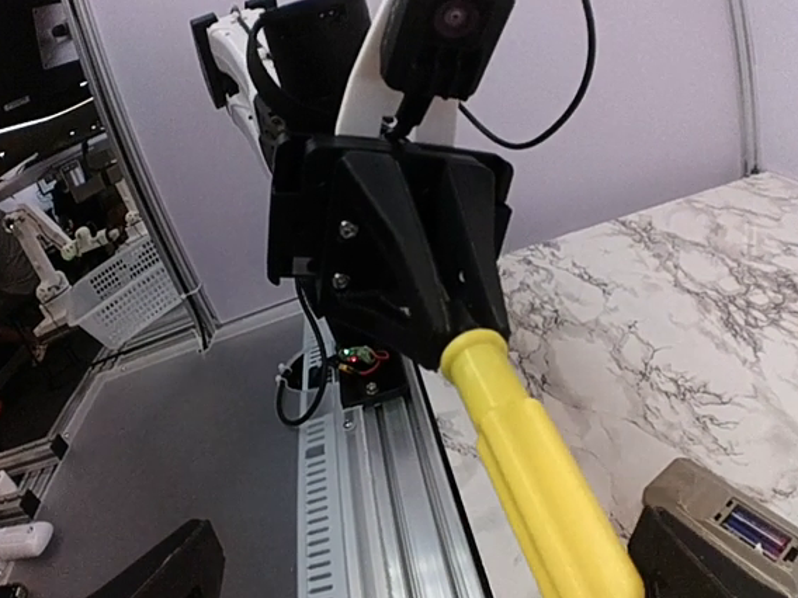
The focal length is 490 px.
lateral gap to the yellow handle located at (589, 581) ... 0.03 metres to the right
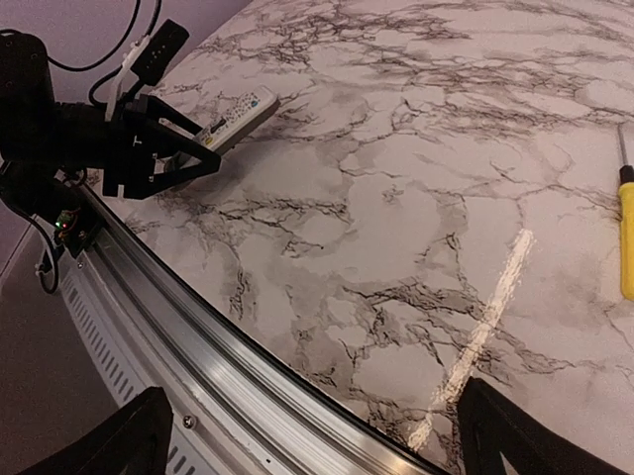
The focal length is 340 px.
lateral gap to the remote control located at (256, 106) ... 0.05 metres to the left
